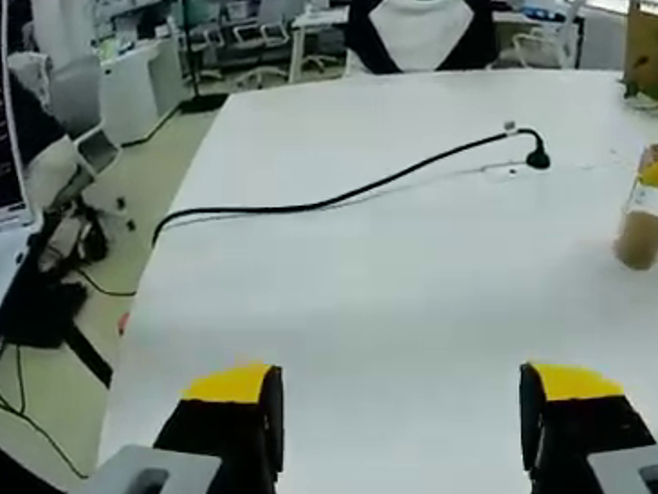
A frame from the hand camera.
From the camera, how far is the spot at pixel (283, 65)? 12.7 ft
From where the camera is, is the spot at pixel (581, 172) the more distant one compared to the spot at pixel (458, 64)? nope
Which one is closer to the lens, the spot at pixel (476, 64) or the spot at pixel (242, 40), in this image? the spot at pixel (476, 64)
Any idea how far the spot at pixel (242, 40) is from the spot at pixel (581, 18)? 11.1 ft
Depth-wise, which is further back, the spot at pixel (141, 36) or the spot at pixel (581, 18)? the spot at pixel (141, 36)
Not the pixel distance, the real one: how far is the spot at pixel (283, 65) from the spot at pixel (476, 64)? 11.1 ft
